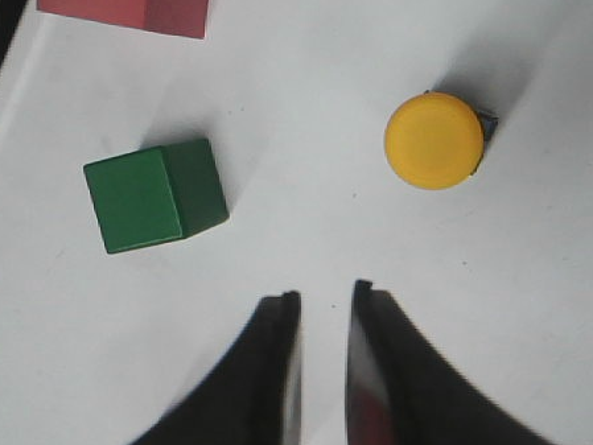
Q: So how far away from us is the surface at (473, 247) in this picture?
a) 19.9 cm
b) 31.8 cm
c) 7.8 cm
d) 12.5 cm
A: b
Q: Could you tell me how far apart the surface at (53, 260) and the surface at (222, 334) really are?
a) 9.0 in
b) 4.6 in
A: b
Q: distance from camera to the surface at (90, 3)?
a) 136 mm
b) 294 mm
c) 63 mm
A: b
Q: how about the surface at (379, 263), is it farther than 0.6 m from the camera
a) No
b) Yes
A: a
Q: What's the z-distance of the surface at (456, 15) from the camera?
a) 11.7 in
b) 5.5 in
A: a
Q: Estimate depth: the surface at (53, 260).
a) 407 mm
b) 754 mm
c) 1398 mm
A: a
